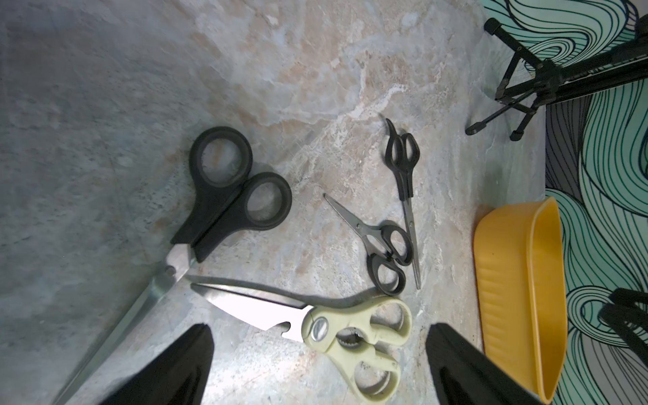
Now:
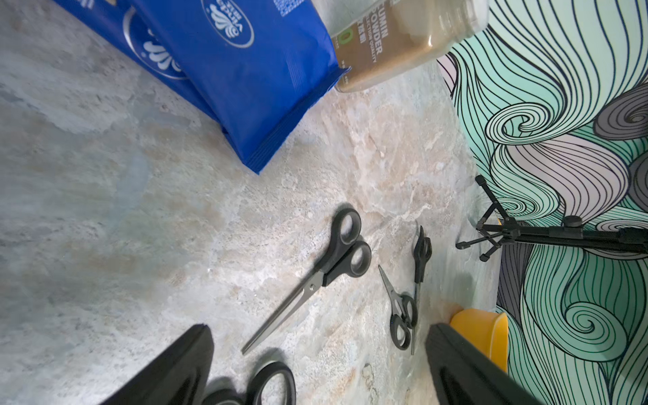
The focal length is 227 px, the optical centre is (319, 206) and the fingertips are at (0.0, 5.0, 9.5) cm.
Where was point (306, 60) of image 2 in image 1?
out of view
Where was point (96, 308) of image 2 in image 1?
out of view
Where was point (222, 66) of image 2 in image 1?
out of view
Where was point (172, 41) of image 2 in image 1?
out of view
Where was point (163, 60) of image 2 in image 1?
out of view
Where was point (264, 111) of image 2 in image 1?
out of view
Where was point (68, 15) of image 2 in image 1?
out of view
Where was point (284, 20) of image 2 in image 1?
out of view
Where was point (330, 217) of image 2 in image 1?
[180, 153]
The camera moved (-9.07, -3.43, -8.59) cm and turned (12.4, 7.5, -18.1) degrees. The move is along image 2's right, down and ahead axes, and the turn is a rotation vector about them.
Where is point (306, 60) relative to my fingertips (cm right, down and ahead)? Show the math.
In image 1: out of view, so can't triangulate
Depth by eye: about 15.4 cm
Right of the camera: about -0.9 cm
Down from the camera: about -9.2 cm
From the fingertips = (right, down, depth) - fingertips = (-0.9, -9.2, 15.4) - (0.0, 5.0, 9.5) = (-0.9, -14.2, 5.9) cm
Between the fingers? no
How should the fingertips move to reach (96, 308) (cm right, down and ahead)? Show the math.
In image 1: out of view, so can't triangulate
Depth by eye: about 10.3 cm
Right of the camera: about -10.1 cm
Down from the camera: about 4.3 cm
From the fingertips = (right, down, depth) - fingertips = (-10.1, 4.3, 10.3) - (0.0, 5.0, 9.5) = (-10.1, -0.7, 0.8) cm
Between the fingers? no
